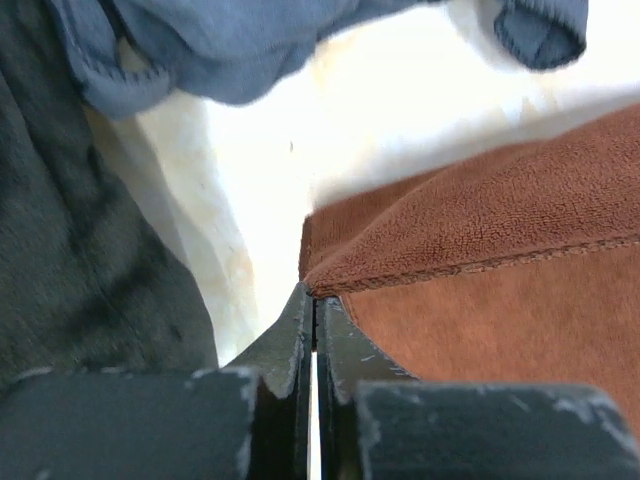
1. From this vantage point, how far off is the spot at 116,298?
About 175 mm.
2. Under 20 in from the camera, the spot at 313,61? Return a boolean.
True
